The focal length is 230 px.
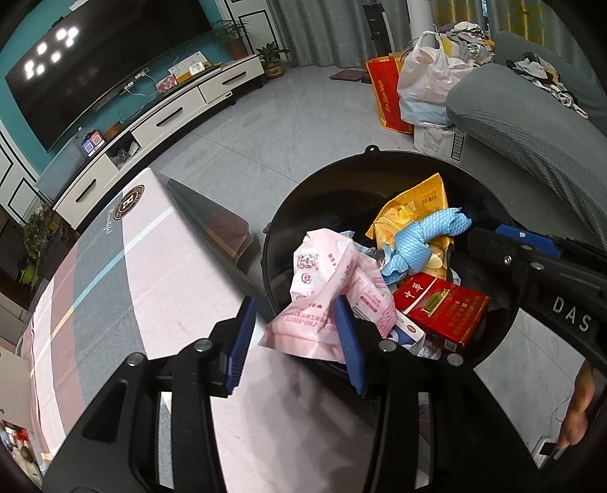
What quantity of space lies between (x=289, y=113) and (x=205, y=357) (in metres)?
1.456

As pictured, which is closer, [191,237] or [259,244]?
[191,237]

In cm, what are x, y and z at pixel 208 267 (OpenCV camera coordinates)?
(-8.0, 2.2, 20.7)

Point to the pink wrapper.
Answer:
(334, 300)

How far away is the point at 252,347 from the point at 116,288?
210 mm

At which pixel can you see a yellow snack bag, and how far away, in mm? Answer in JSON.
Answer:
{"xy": [418, 205], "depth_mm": 237}

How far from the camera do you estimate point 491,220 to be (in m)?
0.162

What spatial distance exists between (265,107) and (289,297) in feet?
5.258

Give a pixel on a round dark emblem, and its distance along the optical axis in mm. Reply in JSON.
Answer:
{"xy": [130, 196], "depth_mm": 352}

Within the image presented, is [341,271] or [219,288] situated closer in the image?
[341,271]

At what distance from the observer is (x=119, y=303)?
0.703 ft

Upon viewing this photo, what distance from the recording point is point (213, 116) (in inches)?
63.93

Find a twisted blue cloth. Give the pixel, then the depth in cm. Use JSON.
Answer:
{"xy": [422, 242], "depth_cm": 19.3}

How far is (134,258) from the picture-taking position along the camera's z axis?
0.249 metres

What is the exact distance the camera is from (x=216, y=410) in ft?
0.435

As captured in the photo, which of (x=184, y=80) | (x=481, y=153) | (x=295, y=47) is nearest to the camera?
(x=481, y=153)

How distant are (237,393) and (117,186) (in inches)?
73.82

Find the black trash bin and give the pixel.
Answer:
[492,340]

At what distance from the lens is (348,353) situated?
0.276ft

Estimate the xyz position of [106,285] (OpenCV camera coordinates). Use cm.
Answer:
(-25.8, 5.8, 23.9)

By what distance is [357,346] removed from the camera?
7.7cm

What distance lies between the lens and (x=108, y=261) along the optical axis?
0.265m

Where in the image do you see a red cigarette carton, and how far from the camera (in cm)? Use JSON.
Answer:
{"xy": [440, 307], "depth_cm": 16.8}
